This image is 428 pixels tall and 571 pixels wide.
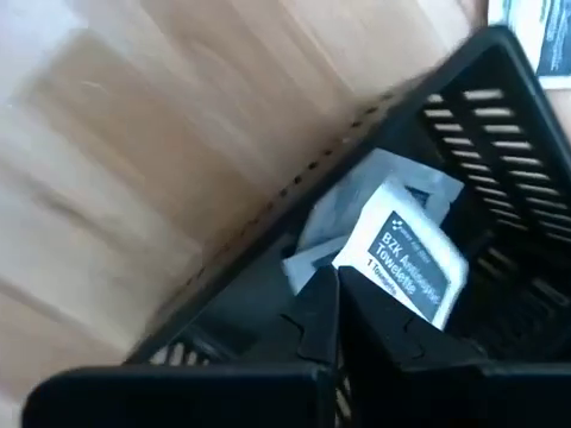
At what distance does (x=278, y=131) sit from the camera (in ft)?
0.44

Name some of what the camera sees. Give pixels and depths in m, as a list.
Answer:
- basket [513,155]: 0.122 m

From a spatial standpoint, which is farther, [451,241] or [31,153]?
[451,241]

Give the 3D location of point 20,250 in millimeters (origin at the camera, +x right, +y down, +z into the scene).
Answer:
(-89, 12, 133)

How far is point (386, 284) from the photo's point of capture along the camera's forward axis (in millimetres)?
139

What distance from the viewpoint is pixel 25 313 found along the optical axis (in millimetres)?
141

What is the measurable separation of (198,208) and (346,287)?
0.07m

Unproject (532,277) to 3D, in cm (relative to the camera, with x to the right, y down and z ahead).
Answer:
(10.1, 2.6, 15.3)

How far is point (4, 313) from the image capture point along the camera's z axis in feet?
0.46

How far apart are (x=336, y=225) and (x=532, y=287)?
0.09m

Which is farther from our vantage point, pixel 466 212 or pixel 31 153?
pixel 466 212

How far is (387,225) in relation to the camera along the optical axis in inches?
5.47

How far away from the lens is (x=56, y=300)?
14.1 centimetres

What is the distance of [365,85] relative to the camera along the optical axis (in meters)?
0.13

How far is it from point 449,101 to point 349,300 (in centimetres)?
8.0

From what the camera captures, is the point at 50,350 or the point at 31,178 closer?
the point at 31,178

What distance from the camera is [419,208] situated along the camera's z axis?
146 millimetres

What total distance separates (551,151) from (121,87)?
0.427 feet
